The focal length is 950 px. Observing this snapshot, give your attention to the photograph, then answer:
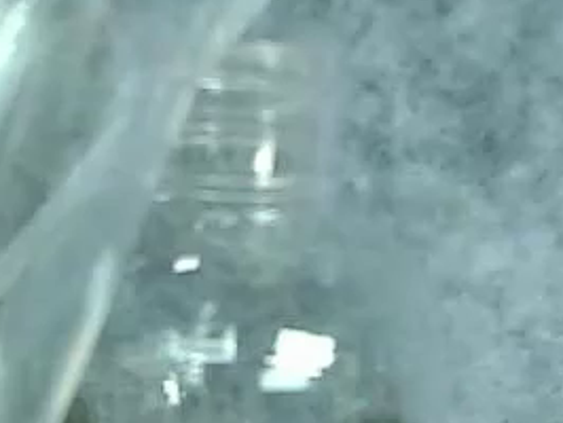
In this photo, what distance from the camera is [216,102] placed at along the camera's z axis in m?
0.110

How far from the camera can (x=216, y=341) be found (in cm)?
11.7

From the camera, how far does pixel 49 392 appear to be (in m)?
0.118

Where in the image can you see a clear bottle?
[235, 352]

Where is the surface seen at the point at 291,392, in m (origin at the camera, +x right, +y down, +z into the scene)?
(0.001, 0.023, 0.119)

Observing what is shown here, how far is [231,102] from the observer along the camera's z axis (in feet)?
0.361

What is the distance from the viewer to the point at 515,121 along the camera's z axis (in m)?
0.114

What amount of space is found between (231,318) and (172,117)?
2.6 centimetres

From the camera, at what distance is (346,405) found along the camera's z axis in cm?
12.1

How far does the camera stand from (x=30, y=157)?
0.363ft

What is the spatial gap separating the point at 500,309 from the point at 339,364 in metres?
0.021

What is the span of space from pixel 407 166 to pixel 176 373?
3.8 cm

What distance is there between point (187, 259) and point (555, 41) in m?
0.049

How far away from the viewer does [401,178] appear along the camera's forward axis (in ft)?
0.375

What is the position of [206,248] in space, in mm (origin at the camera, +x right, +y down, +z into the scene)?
(-9, 4, 114)
